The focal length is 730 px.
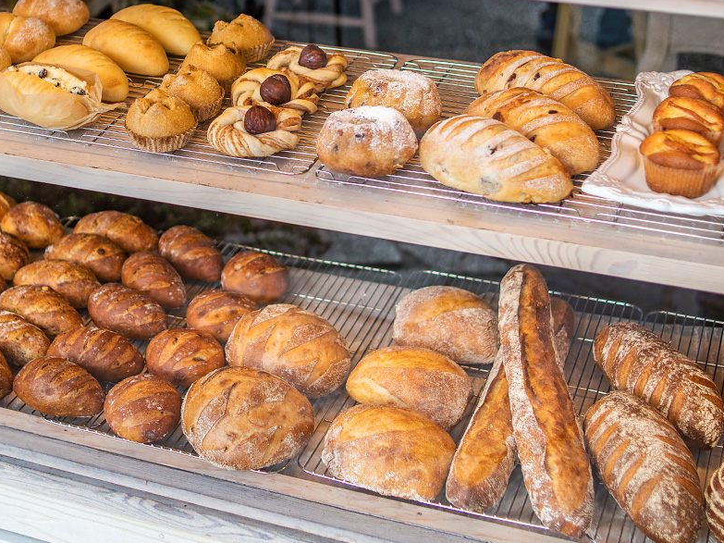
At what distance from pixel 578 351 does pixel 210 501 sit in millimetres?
1144

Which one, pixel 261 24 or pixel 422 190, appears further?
pixel 261 24

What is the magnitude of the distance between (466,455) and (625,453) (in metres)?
0.35

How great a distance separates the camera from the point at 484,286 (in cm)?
253

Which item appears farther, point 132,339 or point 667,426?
point 132,339

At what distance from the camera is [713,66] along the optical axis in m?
3.31

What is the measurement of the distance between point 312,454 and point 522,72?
1.09m

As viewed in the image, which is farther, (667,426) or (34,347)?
(34,347)

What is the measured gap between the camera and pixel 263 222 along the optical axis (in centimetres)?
290

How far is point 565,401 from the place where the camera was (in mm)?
1714

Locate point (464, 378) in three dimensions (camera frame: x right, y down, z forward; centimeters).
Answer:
(27, 28, 194)

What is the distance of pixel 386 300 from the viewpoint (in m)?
2.43

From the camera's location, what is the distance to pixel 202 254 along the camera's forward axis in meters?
2.43

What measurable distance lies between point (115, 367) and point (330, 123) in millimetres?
929

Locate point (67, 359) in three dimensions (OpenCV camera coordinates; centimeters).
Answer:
(-82, 24, 199)

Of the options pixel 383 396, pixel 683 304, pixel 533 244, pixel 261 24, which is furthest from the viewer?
pixel 683 304

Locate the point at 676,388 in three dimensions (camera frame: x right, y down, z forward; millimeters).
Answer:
(751, 279, 1798)

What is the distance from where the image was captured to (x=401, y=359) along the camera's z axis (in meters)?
1.93

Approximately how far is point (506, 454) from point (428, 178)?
664 millimetres

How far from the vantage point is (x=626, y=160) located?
1600 mm

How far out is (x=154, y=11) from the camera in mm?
2221

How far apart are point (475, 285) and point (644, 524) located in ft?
3.58

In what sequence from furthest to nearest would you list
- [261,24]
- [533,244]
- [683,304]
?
1. [683,304]
2. [261,24]
3. [533,244]
